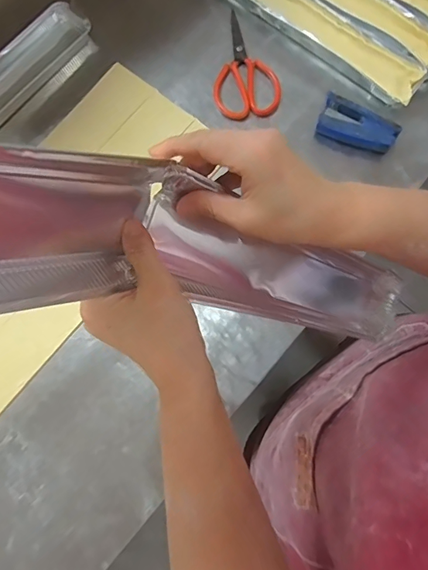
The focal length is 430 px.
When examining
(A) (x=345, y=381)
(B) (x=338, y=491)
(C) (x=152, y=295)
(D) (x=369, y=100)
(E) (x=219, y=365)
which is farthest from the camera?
(D) (x=369, y=100)

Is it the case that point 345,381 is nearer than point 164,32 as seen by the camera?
Yes

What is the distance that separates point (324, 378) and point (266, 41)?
1.748 feet

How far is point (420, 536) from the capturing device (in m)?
0.263

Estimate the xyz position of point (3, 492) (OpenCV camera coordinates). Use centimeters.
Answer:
(-26.8, 26.5, 59.1)

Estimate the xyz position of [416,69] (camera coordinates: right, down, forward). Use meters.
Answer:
(0.306, -0.325, 0.622)

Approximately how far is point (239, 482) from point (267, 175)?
20.6 centimetres

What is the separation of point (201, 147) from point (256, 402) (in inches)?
44.99

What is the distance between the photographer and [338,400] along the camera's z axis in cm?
42.7

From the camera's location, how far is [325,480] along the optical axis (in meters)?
0.392

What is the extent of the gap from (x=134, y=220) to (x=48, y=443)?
41.0cm

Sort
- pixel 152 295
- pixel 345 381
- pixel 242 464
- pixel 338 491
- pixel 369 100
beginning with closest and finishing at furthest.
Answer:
pixel 152 295, pixel 242 464, pixel 338 491, pixel 345 381, pixel 369 100

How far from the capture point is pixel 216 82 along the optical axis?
0.663 meters

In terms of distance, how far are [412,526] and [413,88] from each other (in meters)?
0.592

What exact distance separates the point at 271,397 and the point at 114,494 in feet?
2.591

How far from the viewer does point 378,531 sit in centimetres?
27.5

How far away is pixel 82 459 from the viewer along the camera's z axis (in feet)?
1.928

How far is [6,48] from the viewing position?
681 mm

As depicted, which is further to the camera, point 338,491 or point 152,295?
point 338,491

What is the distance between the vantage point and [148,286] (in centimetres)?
28.7

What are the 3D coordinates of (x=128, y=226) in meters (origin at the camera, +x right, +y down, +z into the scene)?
(-0.060, -0.042, 0.311)

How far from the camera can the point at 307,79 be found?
658 mm

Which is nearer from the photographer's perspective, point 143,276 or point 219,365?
point 143,276
